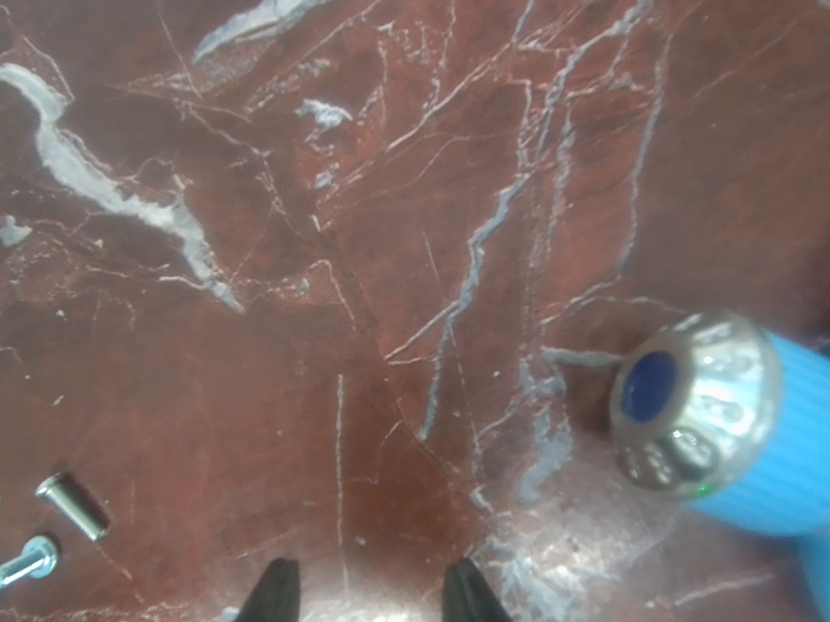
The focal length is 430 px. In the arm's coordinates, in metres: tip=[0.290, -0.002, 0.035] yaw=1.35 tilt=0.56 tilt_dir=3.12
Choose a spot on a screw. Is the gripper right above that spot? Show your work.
Screw: pixel (40, 552)
Spot straight below the gripper: (383, 538)
Error right in the picture ~ -0.105 m
Error up in the picture ~ -0.008 m
Picture right, in the arm's axes = (cos(yaw), sin(yaw)) = (cos(1.35), sin(1.35)) = (0.219, 0.976)
Picture up, in the arm's axes = (-sin(yaw), cos(yaw)) = (-0.976, 0.219)
Move = error right * picture right + error up * picture up = -0.105 * (0.219, 0.976) + (-0.008) * (-0.976, 0.219) = (-0.015, -0.104) m
New position = tip + move = (0.290, -0.002) + (-0.015, -0.104) = (0.275, -0.106) m
Length of the move = sqrt((-0.015)**2 + (-0.104)**2) = 0.105 m
Lined up (within 0.02 m)? 0.105 >= 0.02, so no
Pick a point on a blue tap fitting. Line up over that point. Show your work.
Blue tap fitting: pixel (750, 429)
Spot straight below the gripper: (383, 538)
Error right in the picture ~ 0.068 m
Error up in the picture ~ 0.034 m
Picture right, in the arm's axes = (cos(yaw), sin(yaw)) = (cos(1.35), sin(1.35)) = (0.219, 0.976)
Picture up, in the arm's axes = (-sin(yaw), cos(yaw)) = (-0.976, 0.219)
Move = error right * picture right + error up * picture up = 0.068 * (0.219, 0.976) + 0.034 * (-0.976, 0.219) = (-0.018, 0.074) m
New position = tip + move = (0.290, -0.002) + (-0.018, 0.074) = (0.272, 0.072) m
Length of the move = sqrt((-0.018)**2 + 0.074**2) = 0.076 m
Lined up to begin with (within 0.02 m)? 0.076 >= 0.02, so no
